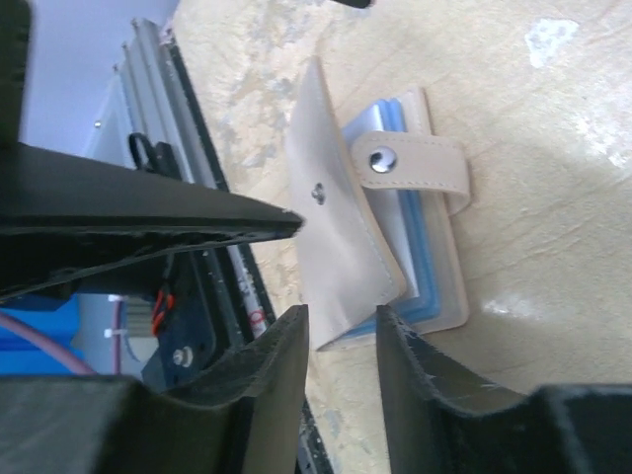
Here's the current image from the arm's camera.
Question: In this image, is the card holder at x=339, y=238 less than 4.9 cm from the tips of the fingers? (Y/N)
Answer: Y.

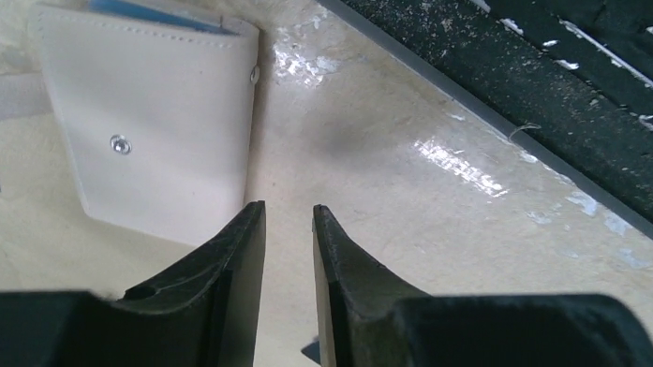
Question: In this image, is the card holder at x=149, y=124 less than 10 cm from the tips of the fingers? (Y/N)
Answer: Y.

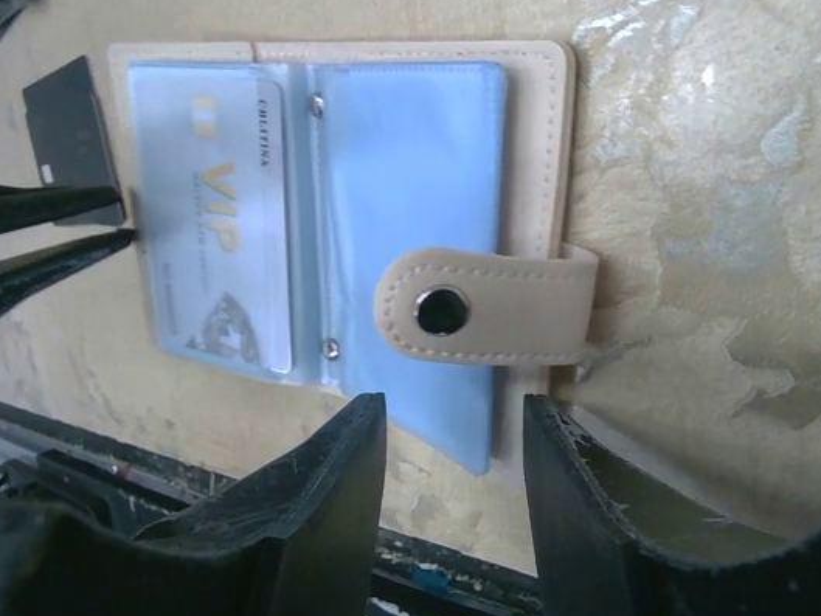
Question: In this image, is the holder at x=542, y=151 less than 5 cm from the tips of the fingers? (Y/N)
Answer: N.

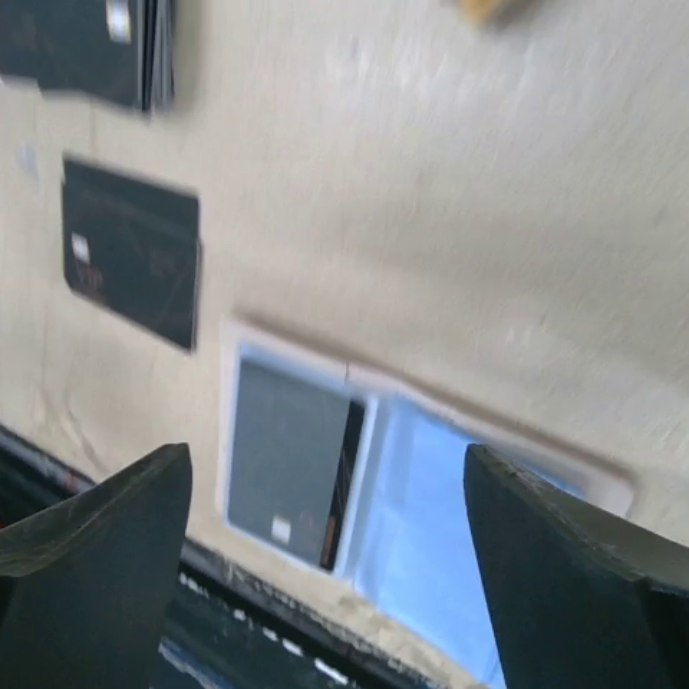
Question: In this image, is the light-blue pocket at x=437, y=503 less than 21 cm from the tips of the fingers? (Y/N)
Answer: Y.

